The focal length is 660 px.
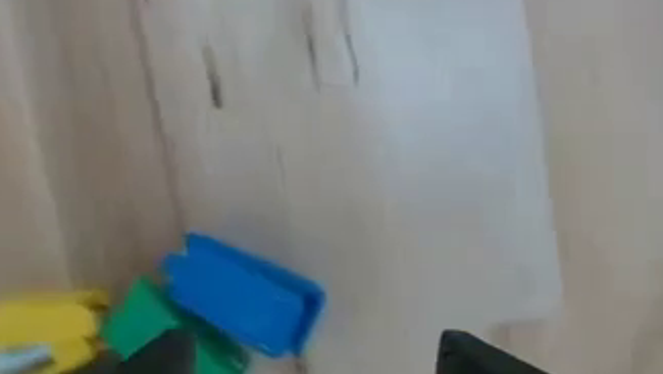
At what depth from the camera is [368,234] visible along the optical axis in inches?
7.02

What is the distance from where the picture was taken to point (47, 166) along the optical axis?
0.173m

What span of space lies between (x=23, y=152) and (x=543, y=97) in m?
0.138

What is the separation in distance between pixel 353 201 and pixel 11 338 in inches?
3.75

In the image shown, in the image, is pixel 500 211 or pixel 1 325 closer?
pixel 1 325

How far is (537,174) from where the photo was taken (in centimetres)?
18.0

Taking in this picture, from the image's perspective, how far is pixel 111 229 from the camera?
17.5 cm

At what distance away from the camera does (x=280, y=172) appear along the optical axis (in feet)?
0.578

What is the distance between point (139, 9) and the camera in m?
0.172

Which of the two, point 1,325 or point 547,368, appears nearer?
point 1,325

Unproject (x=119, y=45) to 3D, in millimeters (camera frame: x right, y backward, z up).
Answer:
(-56, -172, 37)

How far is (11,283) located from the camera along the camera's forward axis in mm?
174

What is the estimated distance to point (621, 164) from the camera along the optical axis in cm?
18.1

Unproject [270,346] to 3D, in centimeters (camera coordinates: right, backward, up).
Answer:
(-1.5, -15.4, -3.8)

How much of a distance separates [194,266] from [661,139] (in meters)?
0.124

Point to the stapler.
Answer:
(137, 332)
